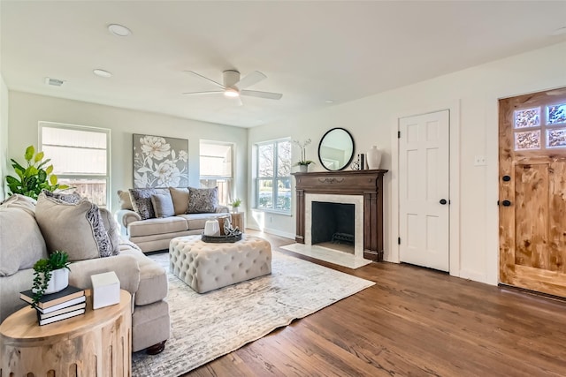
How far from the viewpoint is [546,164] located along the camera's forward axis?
2.68 metres

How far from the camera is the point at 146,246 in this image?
414cm

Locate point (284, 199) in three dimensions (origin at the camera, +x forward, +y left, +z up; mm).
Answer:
(5832, -29, -255)

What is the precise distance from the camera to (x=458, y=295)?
2721mm

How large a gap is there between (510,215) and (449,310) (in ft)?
4.46

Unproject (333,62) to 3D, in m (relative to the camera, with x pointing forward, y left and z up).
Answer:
(3.01, -0.58, 1.45)

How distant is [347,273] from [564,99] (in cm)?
287

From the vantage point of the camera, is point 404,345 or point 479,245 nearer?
point 404,345

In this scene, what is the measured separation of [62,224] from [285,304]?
184 centimetres

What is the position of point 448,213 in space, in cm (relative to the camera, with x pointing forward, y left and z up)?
(335, -211, -32)

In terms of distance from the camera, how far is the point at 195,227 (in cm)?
465

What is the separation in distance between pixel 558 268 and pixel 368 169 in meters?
2.33

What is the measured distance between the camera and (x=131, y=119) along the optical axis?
16.6ft

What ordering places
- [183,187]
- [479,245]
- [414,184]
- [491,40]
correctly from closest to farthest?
1. [491,40]
2. [479,245]
3. [414,184]
4. [183,187]

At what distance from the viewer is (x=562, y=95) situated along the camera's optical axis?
102 inches

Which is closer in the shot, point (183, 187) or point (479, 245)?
point (479, 245)

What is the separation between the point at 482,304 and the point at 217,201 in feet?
14.5

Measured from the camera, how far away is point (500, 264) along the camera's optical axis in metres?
2.95

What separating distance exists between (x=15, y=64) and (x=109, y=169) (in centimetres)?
210

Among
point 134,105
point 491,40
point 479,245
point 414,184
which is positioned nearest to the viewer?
point 491,40

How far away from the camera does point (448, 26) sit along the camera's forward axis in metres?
2.30

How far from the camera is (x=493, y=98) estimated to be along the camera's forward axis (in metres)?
2.98

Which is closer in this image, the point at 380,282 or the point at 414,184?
the point at 380,282
